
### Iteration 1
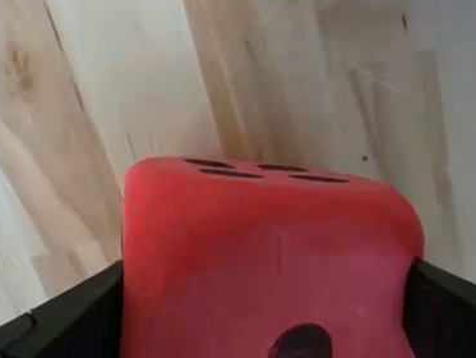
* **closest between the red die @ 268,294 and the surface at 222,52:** red die @ 268,294
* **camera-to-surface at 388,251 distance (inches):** 3.5
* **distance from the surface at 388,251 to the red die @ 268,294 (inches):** 1.1

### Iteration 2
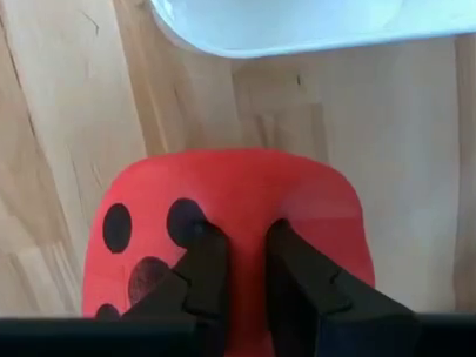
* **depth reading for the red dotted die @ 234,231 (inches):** 3.8
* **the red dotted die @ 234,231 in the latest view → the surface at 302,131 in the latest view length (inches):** 4.0
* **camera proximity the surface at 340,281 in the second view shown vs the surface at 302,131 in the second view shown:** surface at 340,281 in the second view shown
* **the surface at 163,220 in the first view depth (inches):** 3.2
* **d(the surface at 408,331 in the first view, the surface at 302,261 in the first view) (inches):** 1.4
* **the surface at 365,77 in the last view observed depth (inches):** 7.3
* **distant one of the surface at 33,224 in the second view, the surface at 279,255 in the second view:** surface at 33,224 in the second view
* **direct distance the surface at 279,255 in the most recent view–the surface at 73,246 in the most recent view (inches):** 4.8
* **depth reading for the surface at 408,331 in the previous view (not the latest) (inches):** 3.8
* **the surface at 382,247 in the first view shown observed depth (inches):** 3.5
